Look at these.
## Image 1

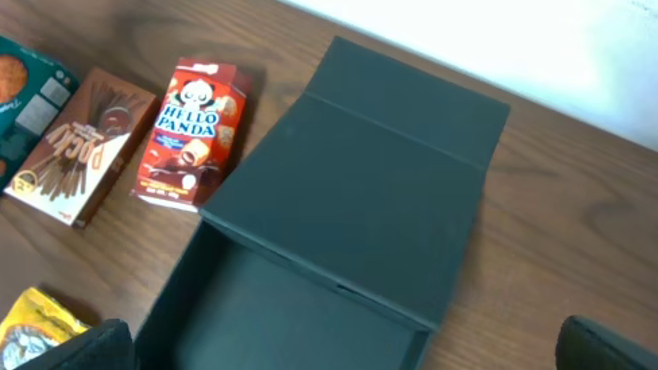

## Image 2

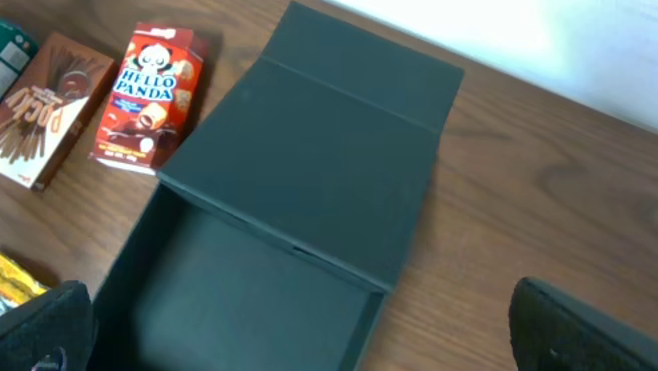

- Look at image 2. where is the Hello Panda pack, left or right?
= left
